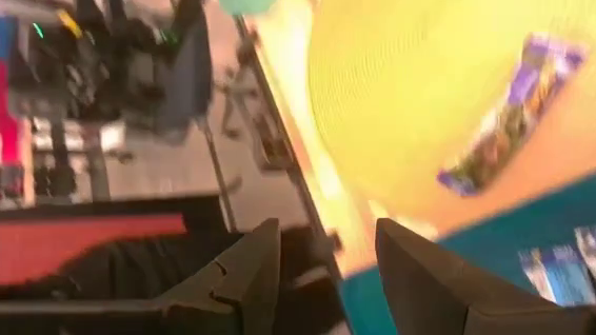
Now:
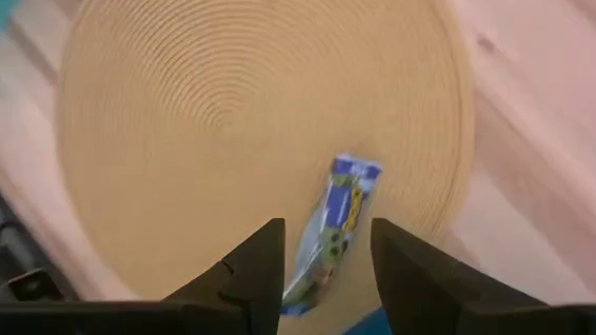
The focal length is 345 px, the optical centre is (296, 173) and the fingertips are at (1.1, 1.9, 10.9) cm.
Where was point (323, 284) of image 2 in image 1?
[491, 161]
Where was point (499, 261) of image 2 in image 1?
out of view
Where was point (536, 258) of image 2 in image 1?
out of view
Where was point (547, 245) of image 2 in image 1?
out of view
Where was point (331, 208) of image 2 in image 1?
[515, 84]
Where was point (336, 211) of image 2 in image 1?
[521, 89]
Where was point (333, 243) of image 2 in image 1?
[509, 122]
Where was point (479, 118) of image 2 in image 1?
out of view
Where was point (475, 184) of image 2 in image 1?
out of view
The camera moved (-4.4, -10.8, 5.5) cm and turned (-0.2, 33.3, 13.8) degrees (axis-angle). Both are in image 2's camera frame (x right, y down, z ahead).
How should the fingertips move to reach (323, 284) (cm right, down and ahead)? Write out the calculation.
Match in image 1: (491, 161)
Lens distortion: small
With the camera's turn undone = (491, 161) rotated by (0.2, -33.3, -13.8) degrees = (267, 144)
Parallax in y = 144 − 284 = -140 px
Pixels from centre = 144 − 173 = -29 px
Depth = (focal length × move down − pixels from centre × move ahead) ÷ parallax = (345 × (-10.8) − (-29) × 5.5) ÷ (-140) = (-3726 − (-159.5)) ÷ (-140) = -3566.5 ÷ (-140) = 25.5 cm
Right of the camera = (x − centre x) × depth ÷ focal length = (323 − 296) × 25.5 ÷ 345 = 2.0 cm
Down from the camera = (y − centre y) × depth ÷ focal length = (284 − 173) × 25.5 ÷ 345 = 8.2 cm
From the fingertips = (right, down, depth) − fingertips = (2.0, 8.2, 25.5) − (1.1, 1.9, 10.9) = (0.9, 6.3, 14.6) cm
Between the fingers? no
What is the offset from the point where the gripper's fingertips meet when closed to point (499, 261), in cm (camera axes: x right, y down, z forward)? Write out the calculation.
Match in image 1: out of view, so can't triangulate
Depth by eye ≈ 24.4 cm
Right of the camera ≈ 14.6 cm
Down from the camera ≈ 6.3 cm
From the fingertips = (right, down, depth) − fingertips = (14.6, 6.3, 24.4) − (1.1, 1.9, 10.9) = (13.5, 4.4, 13.5) cm
Between the fingers? no
